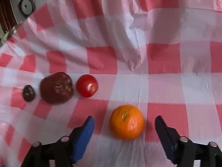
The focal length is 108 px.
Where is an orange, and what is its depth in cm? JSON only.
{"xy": [126, 122], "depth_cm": 10.3}
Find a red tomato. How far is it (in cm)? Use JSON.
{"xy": [87, 85], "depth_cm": 15.3}
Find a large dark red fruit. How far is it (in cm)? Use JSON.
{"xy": [56, 87], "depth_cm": 14.7}
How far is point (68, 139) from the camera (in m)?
0.07
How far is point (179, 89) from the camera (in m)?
0.15
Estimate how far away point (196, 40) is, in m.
0.12
